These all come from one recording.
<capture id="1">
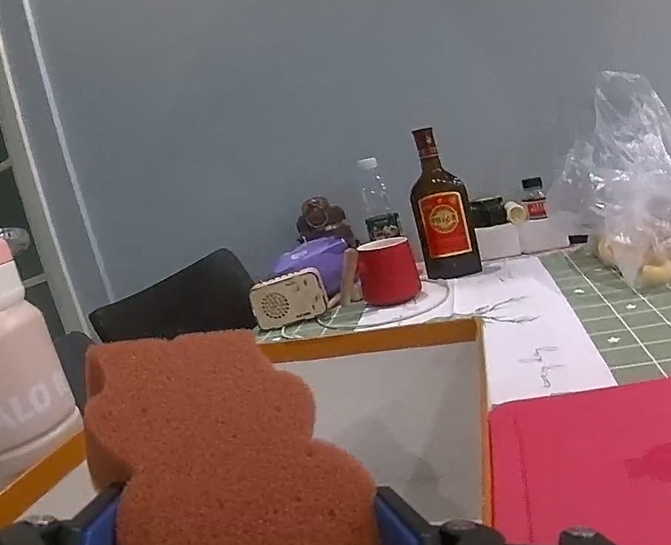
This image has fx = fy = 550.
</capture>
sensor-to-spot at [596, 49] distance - 93.4 cm
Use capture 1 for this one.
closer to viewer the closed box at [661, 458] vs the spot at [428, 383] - the closed box at [661, 458]
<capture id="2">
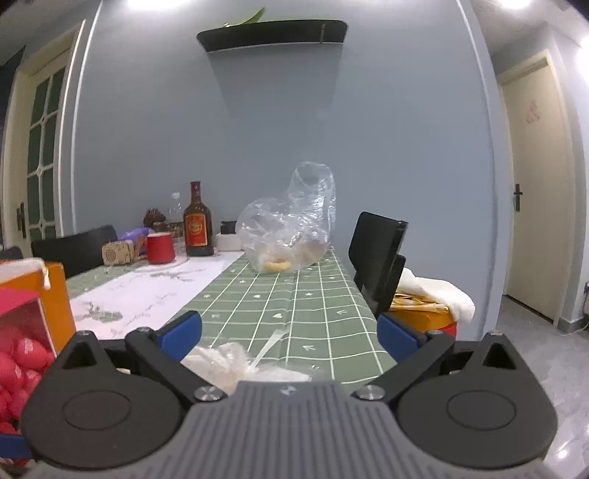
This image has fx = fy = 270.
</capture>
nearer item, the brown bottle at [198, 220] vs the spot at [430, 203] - the brown bottle at [198, 220]
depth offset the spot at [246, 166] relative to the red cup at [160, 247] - 23.0 cm
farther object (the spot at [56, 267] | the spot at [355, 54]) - the spot at [355, 54]
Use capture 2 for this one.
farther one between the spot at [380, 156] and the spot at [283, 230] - the spot at [380, 156]
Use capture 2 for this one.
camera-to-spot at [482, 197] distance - 97.1 cm
